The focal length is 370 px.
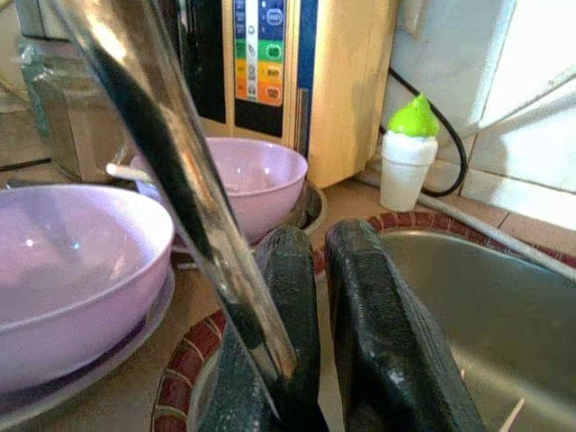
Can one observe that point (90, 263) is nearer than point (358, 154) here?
Yes

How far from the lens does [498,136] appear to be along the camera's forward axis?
0.387m

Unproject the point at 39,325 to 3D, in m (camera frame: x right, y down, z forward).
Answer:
(-0.090, 0.041, 0.130)

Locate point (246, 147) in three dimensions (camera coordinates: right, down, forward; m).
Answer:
(-0.041, -0.064, 0.354)

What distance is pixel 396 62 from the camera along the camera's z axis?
43.2 centimetres

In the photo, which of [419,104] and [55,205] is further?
[419,104]

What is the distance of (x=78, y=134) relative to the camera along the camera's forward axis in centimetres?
36.2

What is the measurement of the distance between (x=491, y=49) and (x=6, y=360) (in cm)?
45.2

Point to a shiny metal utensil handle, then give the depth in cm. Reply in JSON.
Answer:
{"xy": [172, 162], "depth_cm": 4.7}

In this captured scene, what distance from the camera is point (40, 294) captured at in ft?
0.672

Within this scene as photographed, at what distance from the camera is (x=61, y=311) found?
0.133 metres

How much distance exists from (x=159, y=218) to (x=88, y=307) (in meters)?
0.085

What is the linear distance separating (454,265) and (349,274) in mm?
333

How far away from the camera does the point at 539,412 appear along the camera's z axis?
1.123 ft

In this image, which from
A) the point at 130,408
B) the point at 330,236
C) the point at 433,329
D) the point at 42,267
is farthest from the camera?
the point at 42,267

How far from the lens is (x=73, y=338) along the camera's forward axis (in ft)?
0.476

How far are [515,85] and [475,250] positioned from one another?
0.174m

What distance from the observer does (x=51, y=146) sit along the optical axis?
41.9cm
